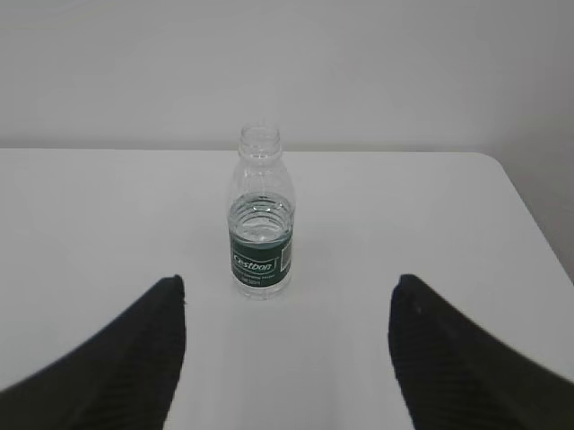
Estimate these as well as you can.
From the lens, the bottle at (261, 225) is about 37 centimetres away.
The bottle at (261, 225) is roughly 6 centimetres across.
